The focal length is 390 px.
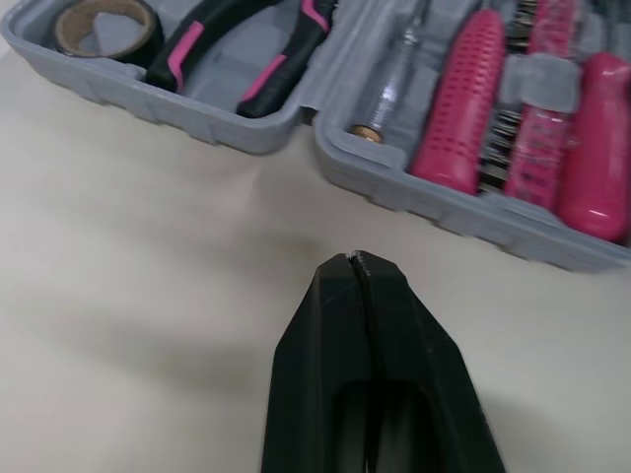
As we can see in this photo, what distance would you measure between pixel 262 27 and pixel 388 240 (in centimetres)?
11.1

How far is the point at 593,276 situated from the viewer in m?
0.14

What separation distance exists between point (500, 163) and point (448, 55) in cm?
5.8

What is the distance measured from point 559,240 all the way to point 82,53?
7.62 inches

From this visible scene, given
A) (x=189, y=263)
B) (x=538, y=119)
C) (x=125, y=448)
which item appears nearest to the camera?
(x=125, y=448)

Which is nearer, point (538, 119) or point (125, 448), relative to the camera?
point (125, 448)

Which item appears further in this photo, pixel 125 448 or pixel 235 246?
pixel 235 246

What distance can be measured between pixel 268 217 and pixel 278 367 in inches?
3.26

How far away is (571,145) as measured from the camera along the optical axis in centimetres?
14.8

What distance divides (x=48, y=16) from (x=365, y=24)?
133 millimetres

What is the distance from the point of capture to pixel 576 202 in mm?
134

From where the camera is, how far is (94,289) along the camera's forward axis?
125 mm

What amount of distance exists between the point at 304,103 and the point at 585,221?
4.17 inches

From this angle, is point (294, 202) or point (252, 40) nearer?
point (294, 202)

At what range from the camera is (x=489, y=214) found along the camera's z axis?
130 mm

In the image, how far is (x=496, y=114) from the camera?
160 millimetres

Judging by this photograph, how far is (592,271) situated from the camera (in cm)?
13.3

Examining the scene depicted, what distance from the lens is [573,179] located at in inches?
5.48

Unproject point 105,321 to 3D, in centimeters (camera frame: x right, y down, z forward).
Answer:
(-6.6, 2.7, 12.1)

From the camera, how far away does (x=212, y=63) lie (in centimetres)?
16.1

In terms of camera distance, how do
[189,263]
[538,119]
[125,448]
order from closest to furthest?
1. [125,448]
2. [189,263]
3. [538,119]

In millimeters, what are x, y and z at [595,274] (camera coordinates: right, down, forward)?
(103, 15, 143)

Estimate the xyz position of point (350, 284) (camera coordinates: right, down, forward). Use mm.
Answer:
(7, 10, 76)
